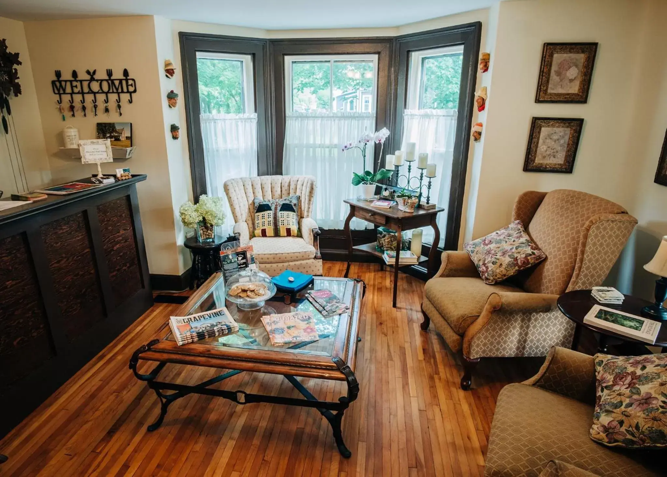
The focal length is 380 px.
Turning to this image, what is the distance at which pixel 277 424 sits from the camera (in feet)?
6.61

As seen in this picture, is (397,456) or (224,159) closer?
(397,456)

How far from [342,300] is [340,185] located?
77.4 inches

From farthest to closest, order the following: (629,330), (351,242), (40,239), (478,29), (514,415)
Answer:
(351,242) → (478,29) → (40,239) → (629,330) → (514,415)

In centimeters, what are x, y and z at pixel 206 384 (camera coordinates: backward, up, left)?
(-199, -75, 66)

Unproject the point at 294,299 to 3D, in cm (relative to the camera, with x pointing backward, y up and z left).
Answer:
(-231, -37, 24)

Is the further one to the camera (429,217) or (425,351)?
(429,217)

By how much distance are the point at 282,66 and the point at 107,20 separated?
1477mm

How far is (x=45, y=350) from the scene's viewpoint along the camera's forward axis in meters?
2.14

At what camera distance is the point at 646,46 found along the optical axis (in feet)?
8.32

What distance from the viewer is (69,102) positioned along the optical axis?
3125 millimetres

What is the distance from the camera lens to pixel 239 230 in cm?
332

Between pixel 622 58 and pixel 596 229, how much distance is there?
1395 millimetres

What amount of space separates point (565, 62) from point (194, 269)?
3.37 m

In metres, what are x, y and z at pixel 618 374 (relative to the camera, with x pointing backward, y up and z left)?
(-1.40, -0.50, -1.04)

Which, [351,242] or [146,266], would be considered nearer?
[146,266]

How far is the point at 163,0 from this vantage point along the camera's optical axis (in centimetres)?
258

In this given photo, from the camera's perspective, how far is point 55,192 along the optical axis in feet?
7.50

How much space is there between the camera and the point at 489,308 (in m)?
2.08

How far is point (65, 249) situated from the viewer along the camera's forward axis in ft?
7.48

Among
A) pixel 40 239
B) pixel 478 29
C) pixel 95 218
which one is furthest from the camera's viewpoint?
pixel 478 29

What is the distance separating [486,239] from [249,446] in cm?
199

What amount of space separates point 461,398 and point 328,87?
3022mm
